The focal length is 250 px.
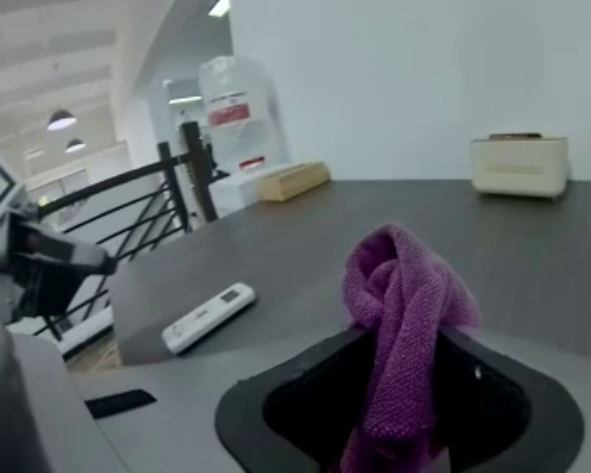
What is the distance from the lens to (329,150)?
92.8 cm

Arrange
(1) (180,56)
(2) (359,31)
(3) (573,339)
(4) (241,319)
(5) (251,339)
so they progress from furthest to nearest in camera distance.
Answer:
(1) (180,56) → (2) (359,31) → (4) (241,319) → (5) (251,339) → (3) (573,339)

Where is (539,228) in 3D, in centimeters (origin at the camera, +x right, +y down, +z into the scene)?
(36.7, 0.0, 27.4)

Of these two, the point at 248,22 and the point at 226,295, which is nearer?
the point at 226,295

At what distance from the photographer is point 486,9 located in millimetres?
327

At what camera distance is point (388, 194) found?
64.4 cm

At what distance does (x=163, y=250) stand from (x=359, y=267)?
0.767 metres

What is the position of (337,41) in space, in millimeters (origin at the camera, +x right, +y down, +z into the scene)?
(91, -629, 695)

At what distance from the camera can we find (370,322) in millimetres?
100

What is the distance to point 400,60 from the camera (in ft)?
1.846

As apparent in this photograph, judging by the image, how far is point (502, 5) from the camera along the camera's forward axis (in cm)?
29.7

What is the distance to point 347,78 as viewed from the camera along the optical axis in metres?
0.729

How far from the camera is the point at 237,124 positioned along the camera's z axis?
0.962 m

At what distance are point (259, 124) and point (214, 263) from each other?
0.656 meters

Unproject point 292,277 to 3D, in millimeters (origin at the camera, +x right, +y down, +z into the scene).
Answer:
(-6, 64, 421)

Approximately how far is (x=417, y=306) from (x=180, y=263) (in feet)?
2.044

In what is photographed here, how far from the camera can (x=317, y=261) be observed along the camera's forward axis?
0.439 meters

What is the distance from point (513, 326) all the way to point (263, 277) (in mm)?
370

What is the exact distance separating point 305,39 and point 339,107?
0.302 metres

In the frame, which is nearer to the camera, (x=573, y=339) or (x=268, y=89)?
(x=573, y=339)

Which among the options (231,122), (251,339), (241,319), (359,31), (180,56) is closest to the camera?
(251,339)

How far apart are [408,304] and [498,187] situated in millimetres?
477
